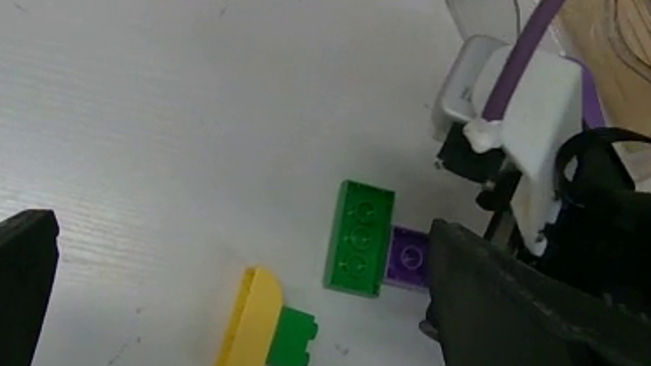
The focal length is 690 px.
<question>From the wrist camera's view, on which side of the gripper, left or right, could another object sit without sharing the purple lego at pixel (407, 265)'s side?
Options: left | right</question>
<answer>left</answer>
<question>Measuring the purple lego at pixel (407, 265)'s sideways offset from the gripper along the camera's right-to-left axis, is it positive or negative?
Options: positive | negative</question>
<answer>negative</answer>
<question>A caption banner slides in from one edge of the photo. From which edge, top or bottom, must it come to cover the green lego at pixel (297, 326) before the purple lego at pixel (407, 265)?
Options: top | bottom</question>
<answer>bottom</answer>
